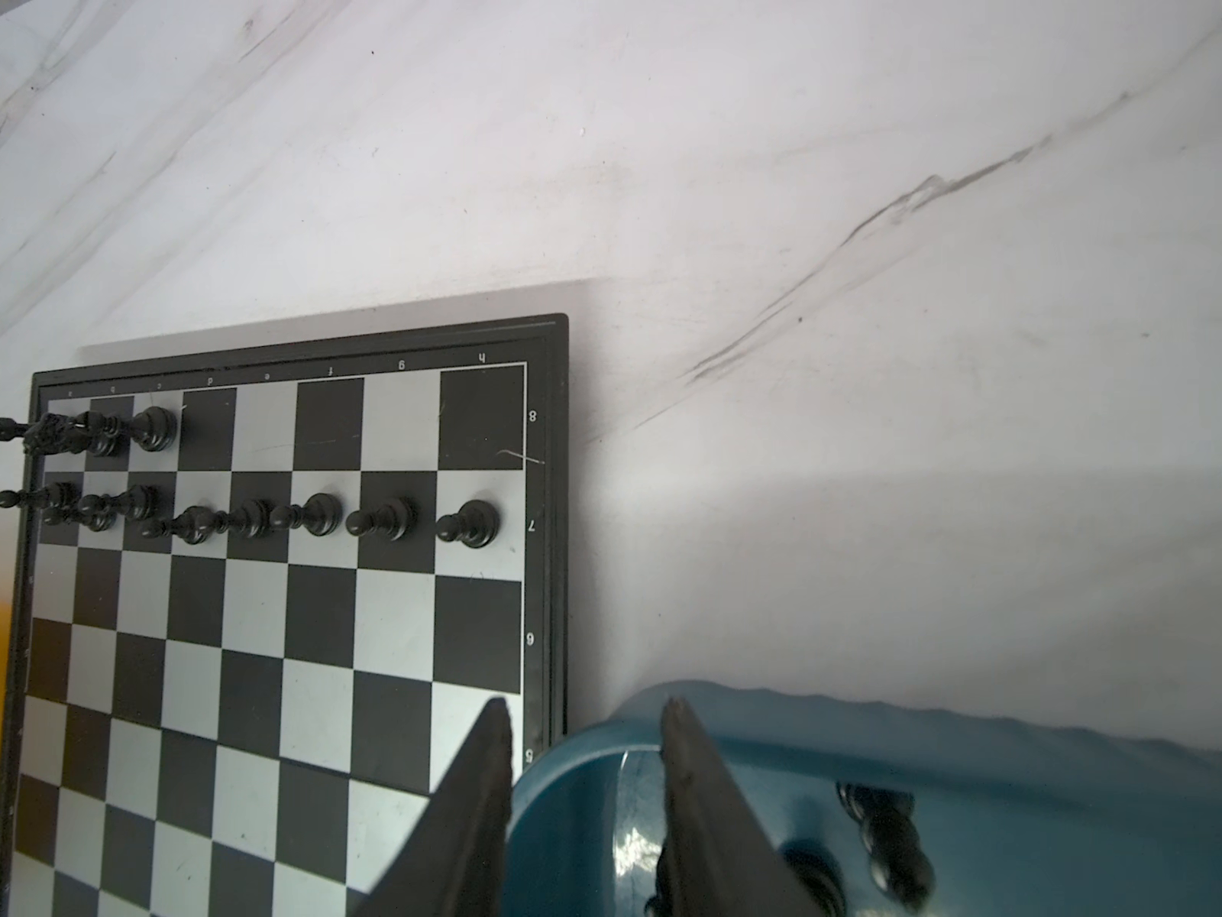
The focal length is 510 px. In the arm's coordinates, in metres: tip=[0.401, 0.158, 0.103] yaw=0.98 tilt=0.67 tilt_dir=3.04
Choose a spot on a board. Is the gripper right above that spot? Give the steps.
Board: pixel (246, 695)
Spot straight below the gripper: (665, 617)
Gap right in the image ≈ -0.172 m
Gap up in the image ≈ -0.037 m
Image right, in the arm's axes = (cos(yaw), sin(yaw)) = (cos(0.98), sin(0.98)) = (0.557, 0.830)
Image up, in the arm's axes = (-sin(yaw), cos(yaw)) = (-0.830, 0.557)
Move = gap right × image right + gap up × image up = -0.172 × (0.557, 0.830) + (-0.037) × (-0.830, 0.557) = (-0.065, -0.163) m
Goal = tip + move = (0.401, 0.158) + (-0.065, -0.163) = (0.336, -0.005) m
Distance to move = √((-0.065)² + (-0.163)²) = 0.175 m
Lined up (within 0.02 m)? 0.175 ≥ 0.02, so no
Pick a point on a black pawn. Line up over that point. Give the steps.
Black pawn: pixel (470, 526)
Spot straight below the gripper: (665, 617)
Gap right in the image ≈ -0.057 m
Gap up in the image ≈ 0.030 m
Image right, in the arm's axes = (cos(yaw), sin(yaw)) = (cos(0.98), sin(0.98)) = (0.557, 0.830)
Image up, in the arm's axes = (-sin(yaw), cos(yaw)) = (-0.830, 0.557)
Move = gap right × image right + gap up × image up = -0.057 × (0.557, 0.830) + 0.030 × (-0.830, 0.557) = (-0.057, -0.031) m
Goal = tip + move = (0.401, 0.158) + (-0.057, -0.031) = (0.344, 0.127) m
Distance to move = √((-0.057)² + (-0.031)²) = 0.065 m
Lined up before moving (within 0.02 m)? 0.065 ≥ 0.02, so no
